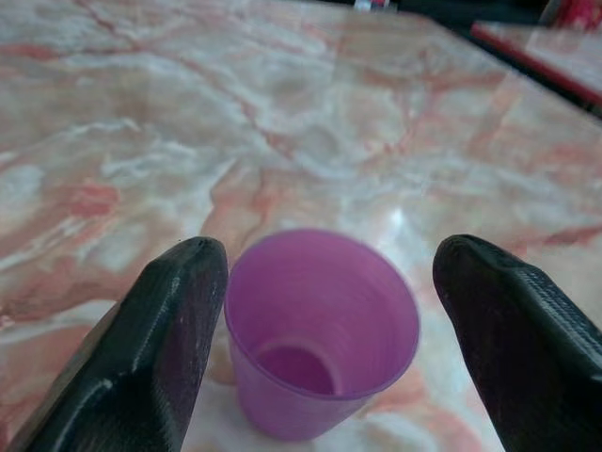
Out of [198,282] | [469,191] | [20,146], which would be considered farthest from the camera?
[469,191]

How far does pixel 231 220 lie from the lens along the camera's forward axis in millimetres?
289

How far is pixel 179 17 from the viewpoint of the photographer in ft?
2.02

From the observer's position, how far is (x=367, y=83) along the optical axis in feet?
1.79

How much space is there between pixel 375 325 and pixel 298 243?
0.169ft

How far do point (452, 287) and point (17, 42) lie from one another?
0.56m

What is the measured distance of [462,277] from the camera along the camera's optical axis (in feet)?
0.28

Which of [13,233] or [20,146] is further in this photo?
[20,146]

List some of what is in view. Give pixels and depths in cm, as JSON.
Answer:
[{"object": "cup", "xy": [322, 331], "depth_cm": 20.8}]

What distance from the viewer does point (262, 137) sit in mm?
386

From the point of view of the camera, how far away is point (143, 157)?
0.33 m

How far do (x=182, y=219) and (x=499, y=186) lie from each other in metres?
0.32

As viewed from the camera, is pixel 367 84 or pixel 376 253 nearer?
pixel 376 253

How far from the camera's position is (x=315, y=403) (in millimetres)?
125

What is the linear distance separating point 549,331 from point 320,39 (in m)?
0.69

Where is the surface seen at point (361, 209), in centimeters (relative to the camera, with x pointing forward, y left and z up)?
(32.8, -4.9, 1.3)

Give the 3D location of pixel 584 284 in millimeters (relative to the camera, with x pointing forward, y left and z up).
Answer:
(307, -226, -48)

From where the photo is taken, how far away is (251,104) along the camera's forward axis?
435 millimetres
